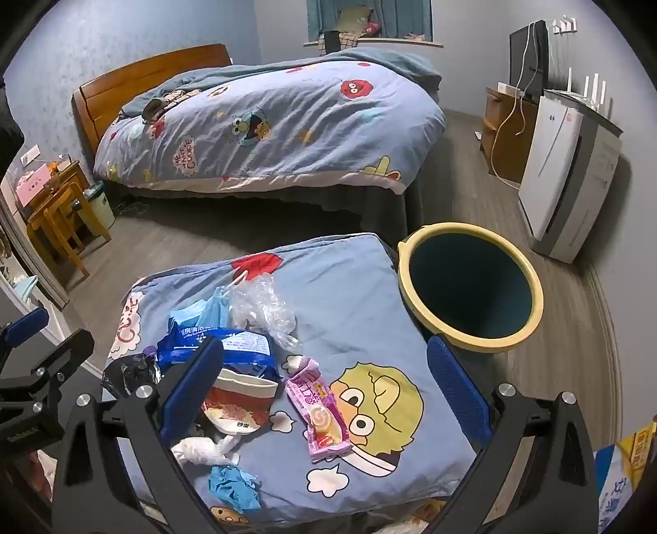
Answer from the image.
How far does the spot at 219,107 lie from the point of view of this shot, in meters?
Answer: 0.643 meters
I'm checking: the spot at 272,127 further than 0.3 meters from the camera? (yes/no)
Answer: yes
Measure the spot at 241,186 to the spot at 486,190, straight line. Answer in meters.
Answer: 1.110 meters
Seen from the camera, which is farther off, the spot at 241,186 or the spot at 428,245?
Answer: the spot at 241,186
